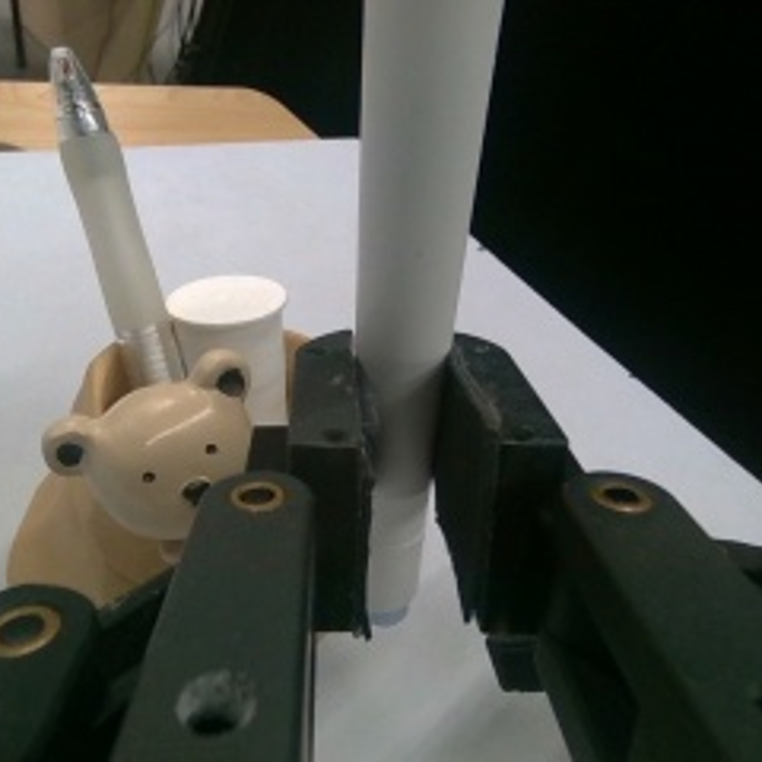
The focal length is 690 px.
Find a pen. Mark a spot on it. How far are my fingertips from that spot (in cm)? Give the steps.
Where the fingertips would meet: pixel (385, 393), depth ≈ 11.2 cm
Pen: pixel (87, 144), depth ≈ 13.4 cm
Ahead = object depth − fingertip depth = 13.4 − 11.2 = 2.2 cm
Right of the fingertips ≈ -5.6 cm
Down from the fingertips ≈ -4.8 cm
Distance = √(ahead² + right² + down²) = √(2.2² + (-5.6)² + (-4.8)²) = 7.7 cm
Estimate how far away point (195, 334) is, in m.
0.146
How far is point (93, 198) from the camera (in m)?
0.137
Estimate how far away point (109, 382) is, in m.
0.144
